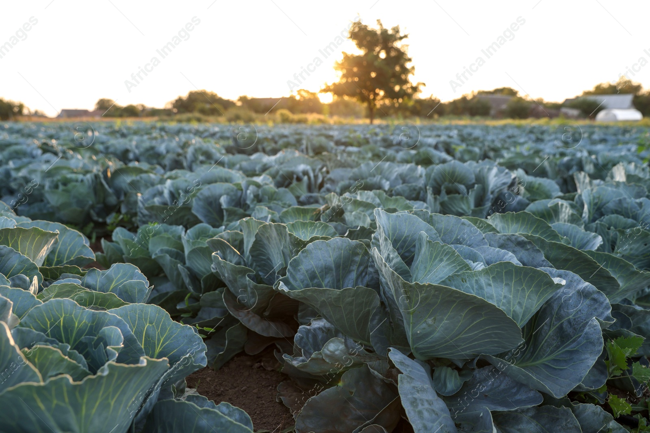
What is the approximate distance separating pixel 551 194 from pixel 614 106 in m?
89.0

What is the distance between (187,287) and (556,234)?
2034 mm

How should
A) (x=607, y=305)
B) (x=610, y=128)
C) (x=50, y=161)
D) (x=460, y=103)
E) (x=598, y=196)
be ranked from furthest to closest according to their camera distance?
(x=460, y=103) → (x=610, y=128) → (x=50, y=161) → (x=598, y=196) → (x=607, y=305)

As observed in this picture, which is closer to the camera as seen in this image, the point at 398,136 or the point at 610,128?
the point at 398,136

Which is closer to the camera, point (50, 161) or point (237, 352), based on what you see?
point (237, 352)

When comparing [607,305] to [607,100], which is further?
[607,100]

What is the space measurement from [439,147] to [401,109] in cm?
4527

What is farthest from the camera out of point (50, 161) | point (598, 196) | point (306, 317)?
point (50, 161)

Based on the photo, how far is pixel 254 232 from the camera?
205 centimetres

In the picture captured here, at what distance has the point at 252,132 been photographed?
10.2 metres

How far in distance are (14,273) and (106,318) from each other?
0.59 metres

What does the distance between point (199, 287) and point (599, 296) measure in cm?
197

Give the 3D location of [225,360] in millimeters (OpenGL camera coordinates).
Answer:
(-533, -772, -2215)

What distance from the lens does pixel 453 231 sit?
1712mm

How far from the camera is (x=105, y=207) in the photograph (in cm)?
467

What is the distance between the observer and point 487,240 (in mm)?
1720

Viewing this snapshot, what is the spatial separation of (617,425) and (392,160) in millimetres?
4530

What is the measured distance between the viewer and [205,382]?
2.10m

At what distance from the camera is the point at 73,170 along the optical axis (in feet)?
15.4

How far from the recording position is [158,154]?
7.02m

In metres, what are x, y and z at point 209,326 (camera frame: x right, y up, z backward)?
(-0.65, -0.62, -2.31)

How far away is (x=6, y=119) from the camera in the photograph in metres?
38.5

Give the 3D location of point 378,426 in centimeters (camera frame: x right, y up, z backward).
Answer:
(19, -76, -150)
